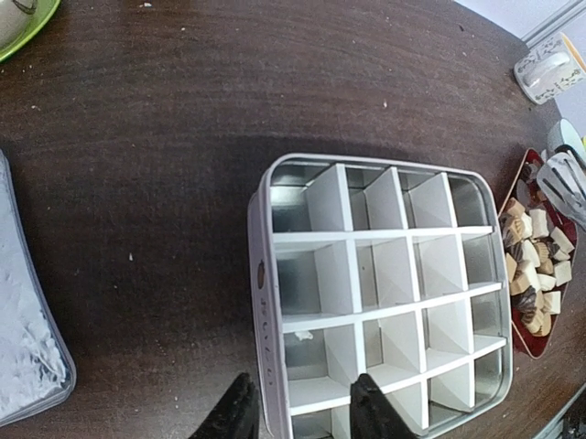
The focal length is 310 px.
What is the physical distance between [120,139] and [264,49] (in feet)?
0.48

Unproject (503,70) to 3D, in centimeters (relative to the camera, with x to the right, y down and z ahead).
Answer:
(34.0, -26.6, 39.5)

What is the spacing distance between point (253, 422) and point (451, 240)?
17.6 centimetres

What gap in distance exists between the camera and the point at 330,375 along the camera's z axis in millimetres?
189

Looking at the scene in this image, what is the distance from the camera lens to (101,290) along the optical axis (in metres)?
0.16

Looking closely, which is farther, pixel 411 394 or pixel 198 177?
pixel 198 177

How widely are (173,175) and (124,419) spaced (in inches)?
6.53

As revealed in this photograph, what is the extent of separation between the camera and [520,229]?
0.25m

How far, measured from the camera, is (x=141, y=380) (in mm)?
159

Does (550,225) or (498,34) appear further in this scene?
(498,34)

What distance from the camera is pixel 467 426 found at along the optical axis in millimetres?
225

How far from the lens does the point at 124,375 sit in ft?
0.51

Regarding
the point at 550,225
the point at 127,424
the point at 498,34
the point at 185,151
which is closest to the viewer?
the point at 127,424

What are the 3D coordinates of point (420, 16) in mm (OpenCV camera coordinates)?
(171, -302, 346)

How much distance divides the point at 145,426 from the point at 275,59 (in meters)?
0.30

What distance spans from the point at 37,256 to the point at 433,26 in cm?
51.9

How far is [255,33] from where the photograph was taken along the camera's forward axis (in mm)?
244

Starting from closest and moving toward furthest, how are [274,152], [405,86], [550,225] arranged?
[274,152] < [405,86] < [550,225]

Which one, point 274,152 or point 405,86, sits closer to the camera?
point 274,152

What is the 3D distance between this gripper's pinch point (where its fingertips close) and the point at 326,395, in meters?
0.07

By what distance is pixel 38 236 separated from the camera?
0.15 meters

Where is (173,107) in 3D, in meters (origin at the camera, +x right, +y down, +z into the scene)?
(-0.095, -0.090, 0.204)

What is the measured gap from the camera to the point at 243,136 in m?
0.22

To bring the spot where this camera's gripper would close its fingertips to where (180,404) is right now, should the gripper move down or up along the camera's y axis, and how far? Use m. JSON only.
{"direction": "down", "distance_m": 0.058}

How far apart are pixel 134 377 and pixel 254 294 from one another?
0.10m

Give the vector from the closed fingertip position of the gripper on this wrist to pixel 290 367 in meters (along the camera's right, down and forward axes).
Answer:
(-0.008, 0.038, 0.097)

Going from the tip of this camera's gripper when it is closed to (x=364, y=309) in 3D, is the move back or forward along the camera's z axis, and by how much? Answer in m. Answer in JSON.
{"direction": "forward", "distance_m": 0.075}
